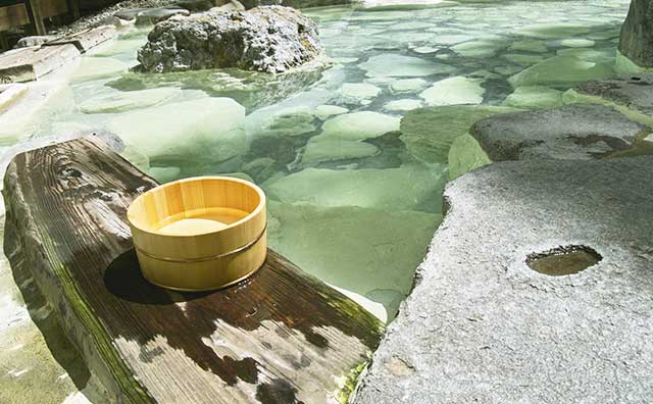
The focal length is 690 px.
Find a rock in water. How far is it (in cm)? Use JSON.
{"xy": [232, 41], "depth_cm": 369.1}
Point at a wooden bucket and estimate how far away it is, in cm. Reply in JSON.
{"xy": [199, 233], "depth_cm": 112.7}
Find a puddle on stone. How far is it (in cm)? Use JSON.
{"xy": [563, 260], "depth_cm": 113.1}
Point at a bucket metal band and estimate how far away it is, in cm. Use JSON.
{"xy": [206, 258], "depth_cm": 111.8}
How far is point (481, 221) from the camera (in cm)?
124.9
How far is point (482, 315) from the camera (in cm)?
103.1
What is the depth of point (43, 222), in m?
1.427
